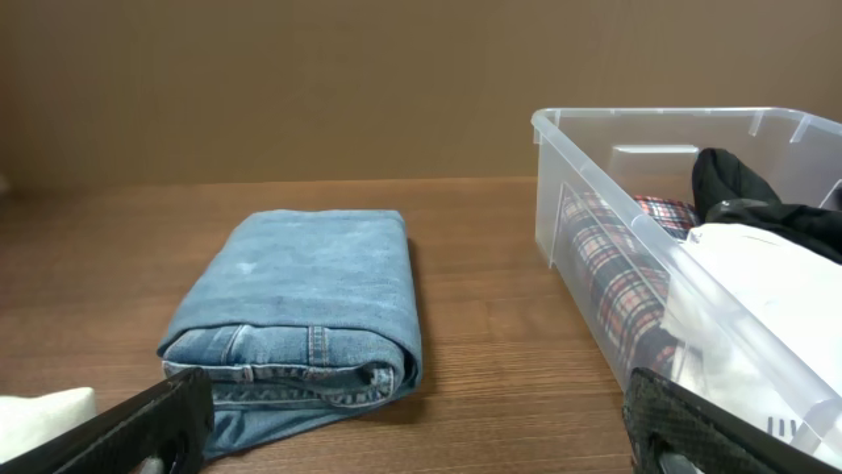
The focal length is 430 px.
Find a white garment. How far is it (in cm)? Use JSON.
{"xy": [40, 419], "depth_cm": 21.4}
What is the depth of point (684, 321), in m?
0.21
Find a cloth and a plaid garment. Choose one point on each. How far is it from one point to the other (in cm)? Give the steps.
Cloth: pixel (294, 323), depth ≈ 28.1 cm
Plaid garment: pixel (624, 275), depth ≈ 27.0 cm
Offset across the image ≈ 21.5 cm
Depth offset = 28.1 - 27.0 = 1.1 cm
Straight-line distance = sqrt(offset across the image^2 + depth offset^2) = sqrt(21.5^2 + 1.1^2) = 21.5 cm
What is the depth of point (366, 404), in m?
0.27
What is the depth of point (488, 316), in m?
0.37
